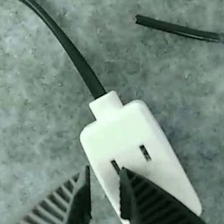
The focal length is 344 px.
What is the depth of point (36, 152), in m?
0.138
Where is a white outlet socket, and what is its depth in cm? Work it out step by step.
Pixel: (140, 159)
Endpoints: (99, 183), (170, 145)
Apparent span = sqrt((170 - 99)^2 + (183 - 145)^2) = 81 px
Actual span ≈ 3.1 cm
Depth = focal length * actual span / apparent span = 344 * 3.1 / 81 = 13.2 cm
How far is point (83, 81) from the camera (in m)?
0.135
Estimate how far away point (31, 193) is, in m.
0.140
